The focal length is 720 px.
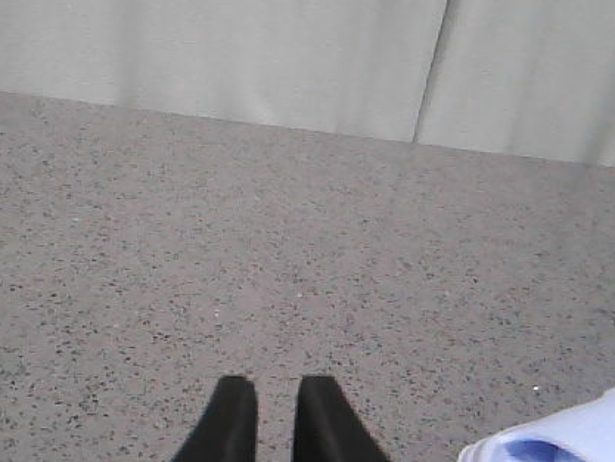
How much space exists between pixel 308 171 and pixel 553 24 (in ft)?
0.889

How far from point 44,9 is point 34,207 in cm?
18.9

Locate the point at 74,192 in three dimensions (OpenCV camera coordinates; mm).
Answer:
(-144, -24, 443)

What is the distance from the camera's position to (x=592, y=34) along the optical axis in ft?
2.154

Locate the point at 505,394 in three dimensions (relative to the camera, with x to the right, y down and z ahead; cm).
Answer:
(9.6, 8.0, 36.2)

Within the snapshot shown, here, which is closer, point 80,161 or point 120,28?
point 80,161

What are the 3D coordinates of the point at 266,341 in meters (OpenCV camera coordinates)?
(-0.020, 0.054, 0.357)

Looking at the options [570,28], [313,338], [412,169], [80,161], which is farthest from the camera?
[570,28]

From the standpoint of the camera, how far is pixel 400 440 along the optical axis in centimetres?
31.8

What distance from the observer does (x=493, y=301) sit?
43.8cm

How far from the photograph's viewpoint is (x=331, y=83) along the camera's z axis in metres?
0.612

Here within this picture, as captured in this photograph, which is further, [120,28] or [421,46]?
[421,46]

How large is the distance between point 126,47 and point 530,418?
1.318 ft

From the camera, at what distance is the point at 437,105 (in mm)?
633

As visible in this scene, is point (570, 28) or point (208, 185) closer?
point (208, 185)

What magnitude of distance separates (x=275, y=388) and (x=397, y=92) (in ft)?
1.186

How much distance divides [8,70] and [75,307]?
0.278 m

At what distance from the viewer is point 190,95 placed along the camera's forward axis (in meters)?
0.594

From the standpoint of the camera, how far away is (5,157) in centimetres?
46.3

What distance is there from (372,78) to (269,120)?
94mm

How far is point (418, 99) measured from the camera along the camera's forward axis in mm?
629

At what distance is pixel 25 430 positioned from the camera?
277 millimetres

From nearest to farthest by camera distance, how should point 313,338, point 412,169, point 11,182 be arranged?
1. point 313,338
2. point 11,182
3. point 412,169
